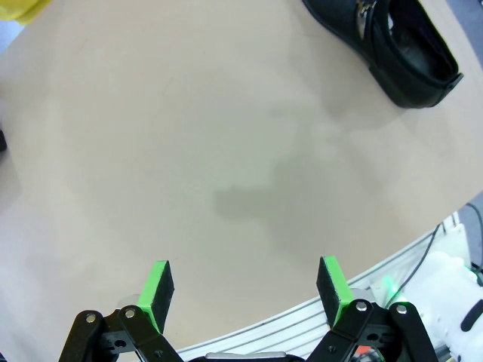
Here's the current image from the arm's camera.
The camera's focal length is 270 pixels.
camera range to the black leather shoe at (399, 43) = 24 centimeters
